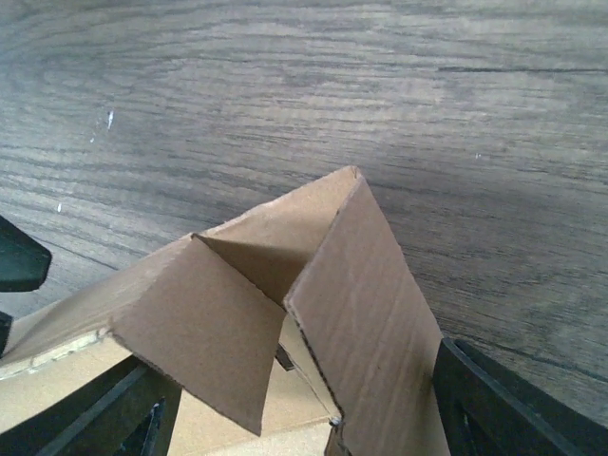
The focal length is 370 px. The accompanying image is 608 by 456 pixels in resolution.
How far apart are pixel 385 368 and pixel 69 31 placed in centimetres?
30.7

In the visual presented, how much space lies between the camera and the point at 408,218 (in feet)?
0.485

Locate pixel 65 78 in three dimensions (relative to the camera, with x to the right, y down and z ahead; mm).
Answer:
(-163, -103, 252)

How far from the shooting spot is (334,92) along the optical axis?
171mm

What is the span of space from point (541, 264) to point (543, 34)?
0.089m

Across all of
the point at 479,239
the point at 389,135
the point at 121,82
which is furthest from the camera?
the point at 121,82

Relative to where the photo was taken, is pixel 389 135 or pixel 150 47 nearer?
pixel 389 135

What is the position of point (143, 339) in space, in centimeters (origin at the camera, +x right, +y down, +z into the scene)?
(-3.3, 2.3, 7.6)

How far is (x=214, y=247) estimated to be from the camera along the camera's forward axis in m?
0.113

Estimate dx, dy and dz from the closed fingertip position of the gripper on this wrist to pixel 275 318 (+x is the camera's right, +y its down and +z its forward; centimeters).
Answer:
(-1.0, -0.6, 2.1)

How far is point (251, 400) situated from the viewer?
9.2cm

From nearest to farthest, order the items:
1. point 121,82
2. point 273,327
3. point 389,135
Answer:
point 273,327 → point 389,135 → point 121,82

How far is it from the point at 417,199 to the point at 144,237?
0.141m

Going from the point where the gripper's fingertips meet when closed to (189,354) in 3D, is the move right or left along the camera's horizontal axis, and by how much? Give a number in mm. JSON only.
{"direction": "left", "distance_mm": 27}

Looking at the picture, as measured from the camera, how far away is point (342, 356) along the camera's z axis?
0.069 m

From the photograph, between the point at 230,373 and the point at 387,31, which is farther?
the point at 387,31

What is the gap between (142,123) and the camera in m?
0.215

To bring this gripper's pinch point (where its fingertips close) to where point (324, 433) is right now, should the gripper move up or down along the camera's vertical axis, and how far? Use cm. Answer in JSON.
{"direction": "down", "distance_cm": 4.5}

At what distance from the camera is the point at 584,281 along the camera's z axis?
12.2cm

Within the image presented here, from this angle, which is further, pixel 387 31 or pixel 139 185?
pixel 139 185

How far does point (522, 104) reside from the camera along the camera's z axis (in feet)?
0.457

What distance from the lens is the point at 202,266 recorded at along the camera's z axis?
0.345 ft

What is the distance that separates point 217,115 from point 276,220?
0.114 m

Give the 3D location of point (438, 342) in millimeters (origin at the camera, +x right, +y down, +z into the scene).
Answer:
(38, 32, 104)

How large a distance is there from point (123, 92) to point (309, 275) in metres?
0.214

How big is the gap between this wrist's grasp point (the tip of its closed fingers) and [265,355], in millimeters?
15

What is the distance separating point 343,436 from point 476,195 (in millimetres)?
106
